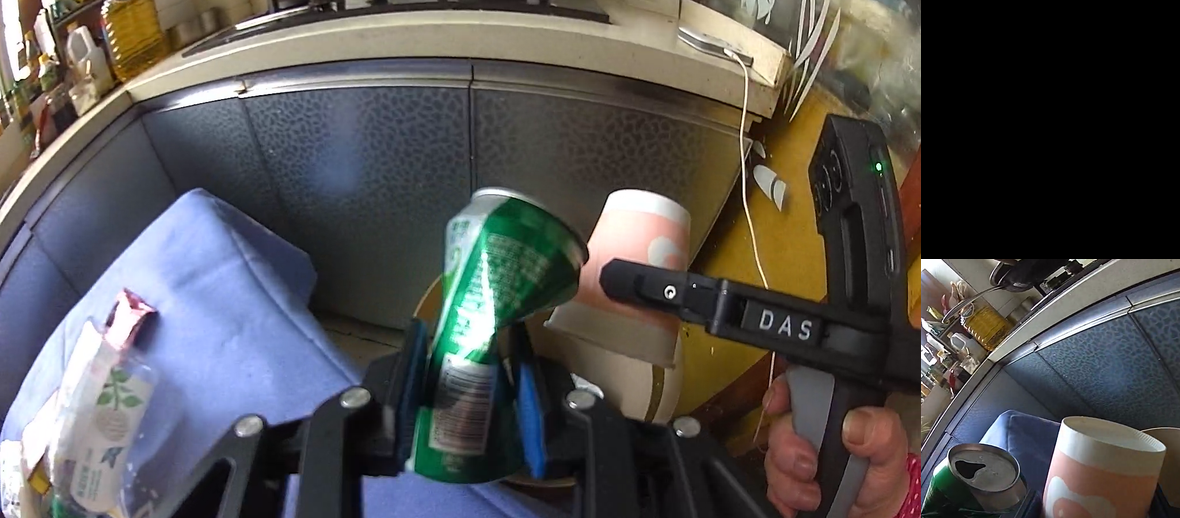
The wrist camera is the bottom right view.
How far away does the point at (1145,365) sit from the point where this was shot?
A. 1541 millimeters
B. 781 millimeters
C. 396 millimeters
C.
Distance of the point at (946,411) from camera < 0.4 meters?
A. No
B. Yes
A.
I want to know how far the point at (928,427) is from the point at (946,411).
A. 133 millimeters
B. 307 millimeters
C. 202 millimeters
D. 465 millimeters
D.
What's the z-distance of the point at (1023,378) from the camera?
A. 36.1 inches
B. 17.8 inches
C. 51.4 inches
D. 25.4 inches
A.
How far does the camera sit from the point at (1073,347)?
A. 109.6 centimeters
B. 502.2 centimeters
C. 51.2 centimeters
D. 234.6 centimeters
C.
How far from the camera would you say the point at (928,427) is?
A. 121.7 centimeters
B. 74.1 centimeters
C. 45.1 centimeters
A.
